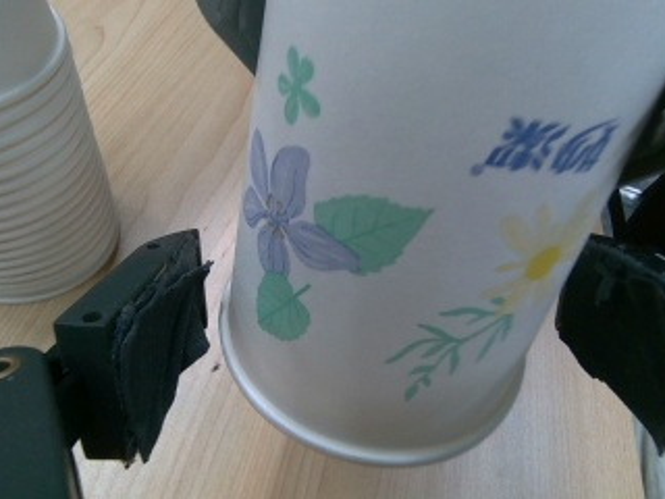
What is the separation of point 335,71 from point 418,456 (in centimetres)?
7.3

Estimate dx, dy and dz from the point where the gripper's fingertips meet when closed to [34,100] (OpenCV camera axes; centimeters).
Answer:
(-9.7, -5.1, 1.8)

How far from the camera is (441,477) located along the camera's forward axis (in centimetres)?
17.9

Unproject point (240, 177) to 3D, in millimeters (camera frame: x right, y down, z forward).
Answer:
(-51, -39, 248)

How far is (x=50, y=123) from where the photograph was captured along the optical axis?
0.140 meters

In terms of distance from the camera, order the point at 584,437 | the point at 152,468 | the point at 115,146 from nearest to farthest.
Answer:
1. the point at 152,468
2. the point at 584,437
3. the point at 115,146

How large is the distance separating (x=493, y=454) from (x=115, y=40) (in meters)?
0.323

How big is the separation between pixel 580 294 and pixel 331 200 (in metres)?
0.058

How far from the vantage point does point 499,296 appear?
6.8cm

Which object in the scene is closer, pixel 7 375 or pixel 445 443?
pixel 7 375

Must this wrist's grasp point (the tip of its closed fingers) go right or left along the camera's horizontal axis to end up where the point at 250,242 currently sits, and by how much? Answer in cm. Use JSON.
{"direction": "left", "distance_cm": 2.5}

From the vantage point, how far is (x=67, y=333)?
64mm

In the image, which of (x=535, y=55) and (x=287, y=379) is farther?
(x=287, y=379)

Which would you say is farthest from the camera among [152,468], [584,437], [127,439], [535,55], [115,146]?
[115,146]

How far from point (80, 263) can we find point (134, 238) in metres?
0.031

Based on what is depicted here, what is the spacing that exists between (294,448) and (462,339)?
12.6 cm

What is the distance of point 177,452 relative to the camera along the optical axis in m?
0.166

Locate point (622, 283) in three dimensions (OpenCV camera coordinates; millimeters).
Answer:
(51, 6, 79)

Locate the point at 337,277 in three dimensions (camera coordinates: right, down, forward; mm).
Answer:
(1, 4, 69)

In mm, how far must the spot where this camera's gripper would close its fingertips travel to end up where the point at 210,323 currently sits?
109

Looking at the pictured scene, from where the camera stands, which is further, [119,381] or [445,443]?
[445,443]

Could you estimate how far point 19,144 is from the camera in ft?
0.439

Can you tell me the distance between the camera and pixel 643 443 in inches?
8.03

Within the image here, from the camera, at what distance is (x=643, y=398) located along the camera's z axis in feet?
0.249

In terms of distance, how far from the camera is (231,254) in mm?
219

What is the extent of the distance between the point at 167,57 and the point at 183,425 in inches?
9.20

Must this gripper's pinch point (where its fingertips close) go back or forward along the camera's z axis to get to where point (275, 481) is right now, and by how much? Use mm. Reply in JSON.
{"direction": "forward", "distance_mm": 54}
